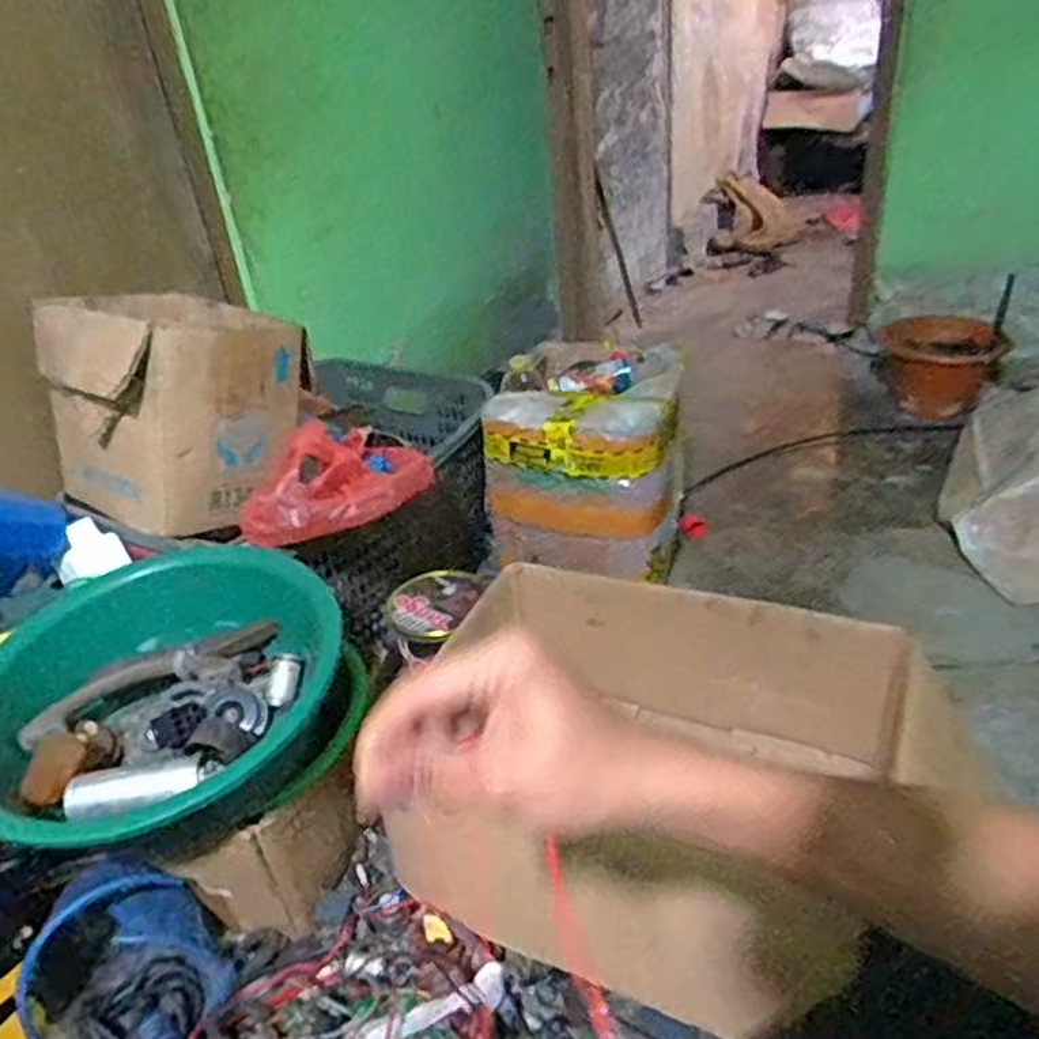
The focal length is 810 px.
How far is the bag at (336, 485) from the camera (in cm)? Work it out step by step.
Edge pixels: (239, 523), (434, 468)
Actual size ≈ 24.3 cm
Size in the image = √((434 - 239)² + (523 - 468)²) = 203 px
Depth = focal length · actual size / size in the image = 810 · 24.3 / 203 = 97.0 cm
